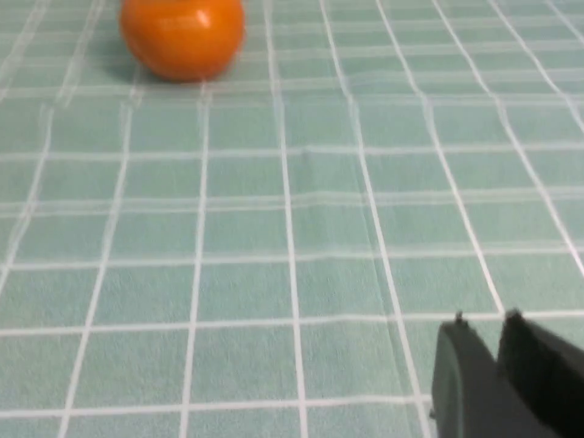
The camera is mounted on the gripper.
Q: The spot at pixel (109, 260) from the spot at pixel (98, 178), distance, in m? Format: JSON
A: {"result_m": 0.067}
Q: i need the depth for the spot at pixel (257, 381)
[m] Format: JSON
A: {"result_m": 0.236}
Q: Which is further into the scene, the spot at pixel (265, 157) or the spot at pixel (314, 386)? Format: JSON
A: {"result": "spot at pixel (265, 157)"}
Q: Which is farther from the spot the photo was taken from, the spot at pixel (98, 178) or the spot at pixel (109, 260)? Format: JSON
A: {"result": "spot at pixel (98, 178)"}
